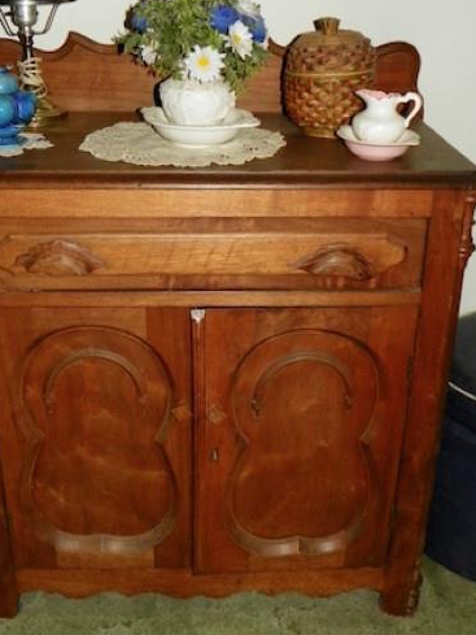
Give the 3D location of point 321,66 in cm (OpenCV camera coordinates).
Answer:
(17, -50, 145)

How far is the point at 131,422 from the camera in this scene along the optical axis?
4.86 feet

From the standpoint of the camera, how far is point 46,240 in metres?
1.29

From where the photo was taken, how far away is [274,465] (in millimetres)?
1541

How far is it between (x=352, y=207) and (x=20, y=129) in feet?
2.15

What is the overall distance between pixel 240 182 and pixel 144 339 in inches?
14.2

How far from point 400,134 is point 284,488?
0.76 metres

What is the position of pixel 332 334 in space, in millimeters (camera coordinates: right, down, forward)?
(183, 32, 1418)

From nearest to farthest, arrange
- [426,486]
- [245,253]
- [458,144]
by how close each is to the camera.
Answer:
[245,253], [426,486], [458,144]

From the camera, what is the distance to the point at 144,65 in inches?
64.5

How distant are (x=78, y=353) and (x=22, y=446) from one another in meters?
0.25

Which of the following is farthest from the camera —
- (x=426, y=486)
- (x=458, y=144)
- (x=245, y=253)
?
(x=458, y=144)

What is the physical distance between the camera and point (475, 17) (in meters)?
1.72

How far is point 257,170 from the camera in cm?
127

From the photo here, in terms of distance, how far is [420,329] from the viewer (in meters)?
1.41

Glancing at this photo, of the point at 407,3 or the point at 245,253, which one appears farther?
the point at 407,3

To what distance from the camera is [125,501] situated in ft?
5.14

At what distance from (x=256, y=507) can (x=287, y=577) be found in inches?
8.0

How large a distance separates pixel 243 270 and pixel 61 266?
33 cm

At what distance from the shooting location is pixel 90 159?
4.34 ft

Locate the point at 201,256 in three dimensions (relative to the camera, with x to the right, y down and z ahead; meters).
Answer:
(-0.07, -0.11, 1.32)

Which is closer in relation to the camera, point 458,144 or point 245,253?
point 245,253
